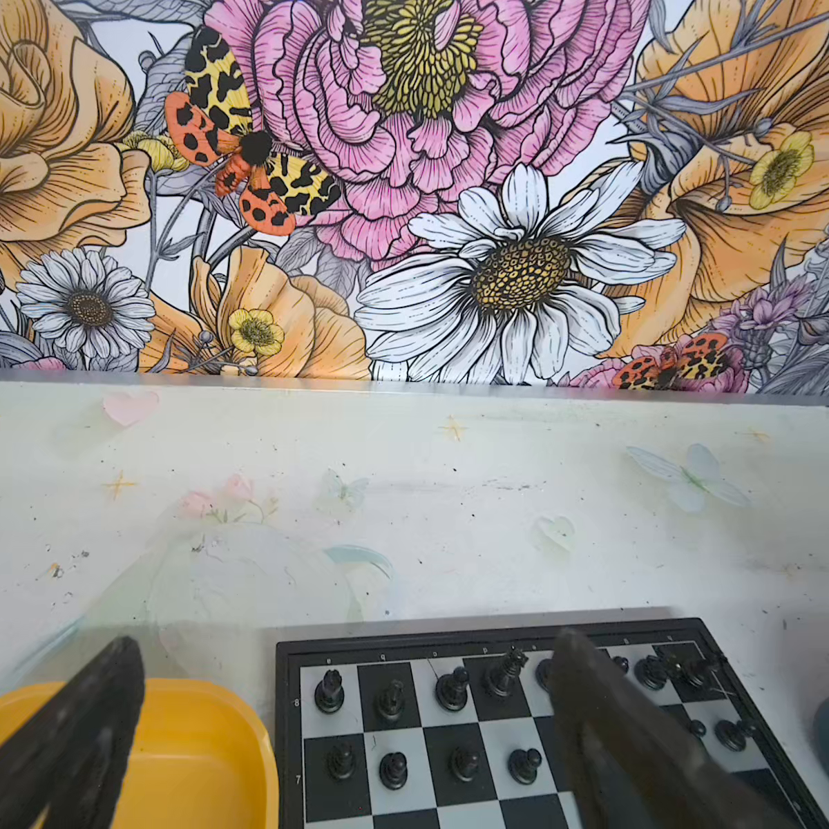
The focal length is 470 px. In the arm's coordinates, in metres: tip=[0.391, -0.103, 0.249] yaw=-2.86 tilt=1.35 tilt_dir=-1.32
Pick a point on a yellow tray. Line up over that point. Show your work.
Yellow tray: pixel (197, 752)
Going straight down, the gripper lands: below the image
Error right in the image ~ -0.058 m
Error up in the image ~ 0.046 m
Image right, in the arm's axes = (cos(yaw), sin(yaw)) = (cos(-2.86), sin(-2.86)) = (-0.961, -0.278)
Image up, in the arm's axes = (-sin(yaw), cos(yaw)) = (0.278, -0.961)
Move = error right * image right + error up * image up = -0.058 * (-0.961, -0.278) + 0.046 * (0.278, -0.961) = (0.069, -0.028) m
Goal = tip + move = (0.391, -0.103) + (0.069, -0.028) = (0.460, -0.131) m
Length of the move = sqrt(0.069**2 + (-0.028)**2) = 0.074 m
Lined up to begin with (within 0.02 m)? 0.074 >= 0.02, so no
